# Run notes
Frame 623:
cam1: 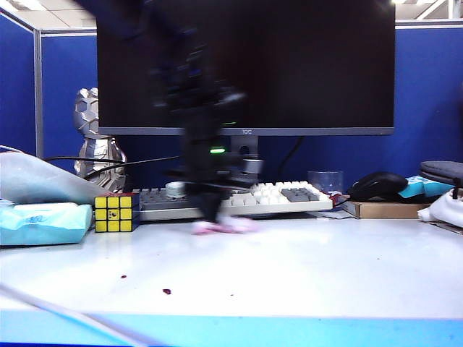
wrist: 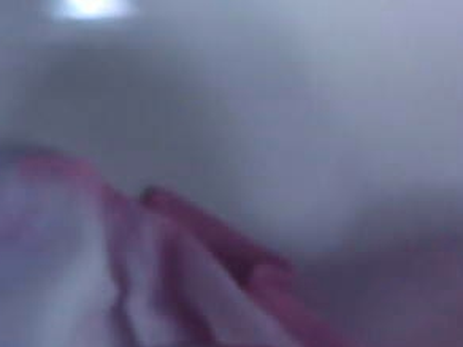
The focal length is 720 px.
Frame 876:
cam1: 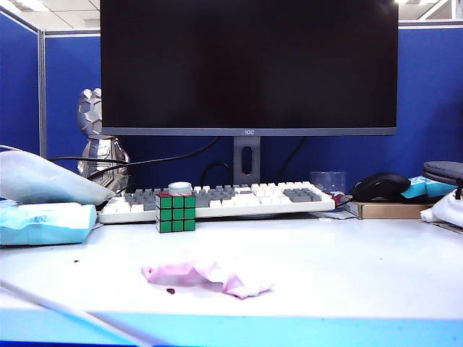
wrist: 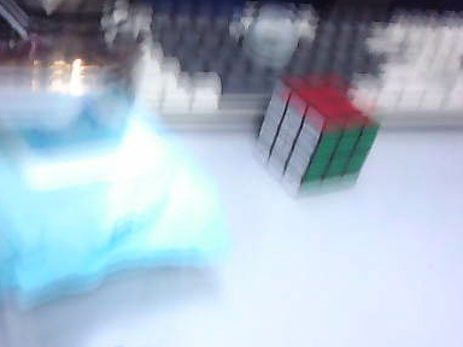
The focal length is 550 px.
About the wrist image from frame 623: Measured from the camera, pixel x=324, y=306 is 12 cm away.
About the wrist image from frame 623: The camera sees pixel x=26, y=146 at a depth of 11 cm.
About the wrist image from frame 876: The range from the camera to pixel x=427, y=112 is 50 cm.
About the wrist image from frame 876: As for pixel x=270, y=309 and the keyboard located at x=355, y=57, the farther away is the keyboard located at x=355, y=57.
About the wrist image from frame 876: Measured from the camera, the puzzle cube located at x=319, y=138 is 36 cm away.
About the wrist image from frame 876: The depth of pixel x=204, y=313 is 28 cm.
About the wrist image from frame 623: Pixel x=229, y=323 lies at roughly 11 cm from the camera.
